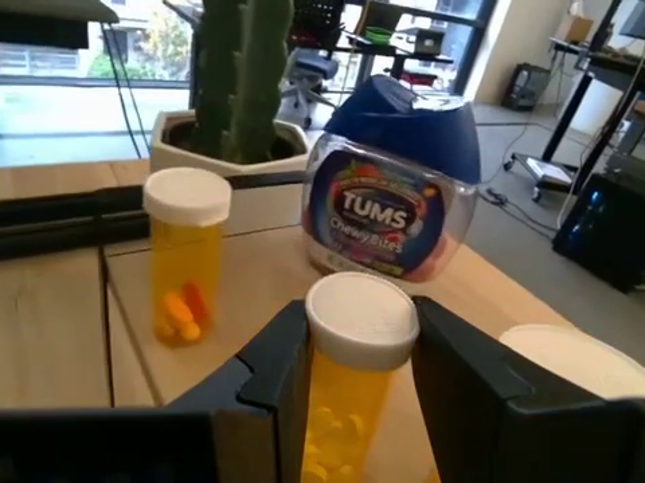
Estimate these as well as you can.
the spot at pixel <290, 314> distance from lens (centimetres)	9.5
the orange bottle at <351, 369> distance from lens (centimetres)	8.8
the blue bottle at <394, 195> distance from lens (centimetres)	18.1
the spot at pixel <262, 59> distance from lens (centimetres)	33.1
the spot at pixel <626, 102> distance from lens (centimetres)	258.3
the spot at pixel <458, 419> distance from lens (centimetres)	7.4
